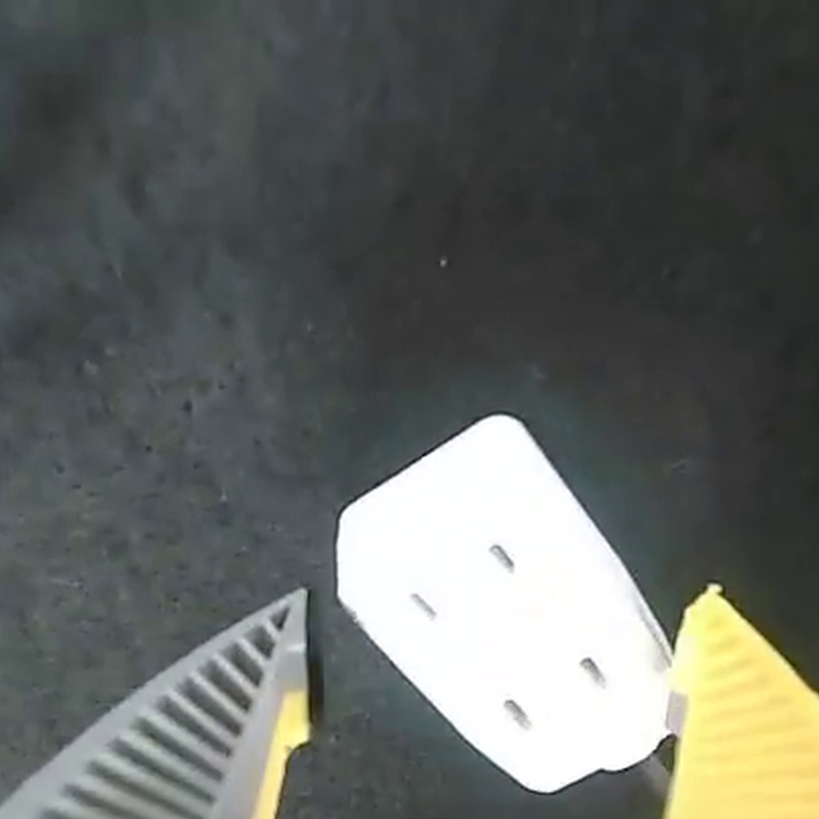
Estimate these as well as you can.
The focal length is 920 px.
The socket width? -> Around 3.0 cm across.
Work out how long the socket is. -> I'd guess 4.7 cm.
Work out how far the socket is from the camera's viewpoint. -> I'd say 11.5 cm.
